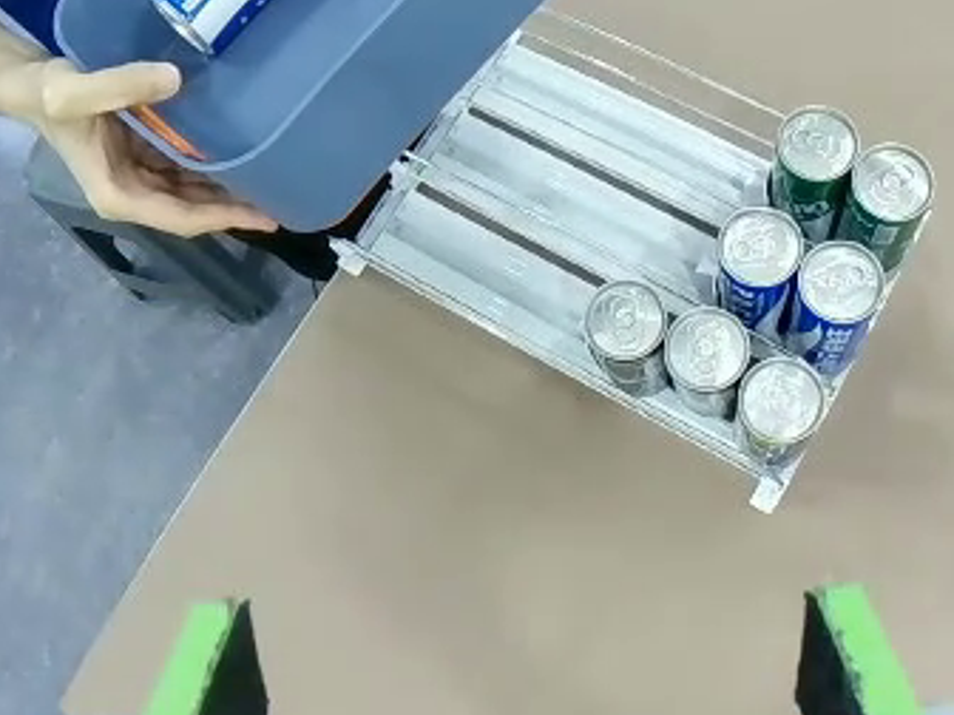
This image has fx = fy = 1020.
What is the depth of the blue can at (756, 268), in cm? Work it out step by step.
True span ~ 4.4 cm
Edge pixels: (719, 258), (790, 278)
Span in pixels = sqrt((790 - 719)**2 + (278 - 258)**2) = 74 px
Distance = focal length * true span / span in pixels = 1020 * 4.4 / 74 = 60.6 cm
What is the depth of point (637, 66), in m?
0.804
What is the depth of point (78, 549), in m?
1.671
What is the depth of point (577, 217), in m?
0.770
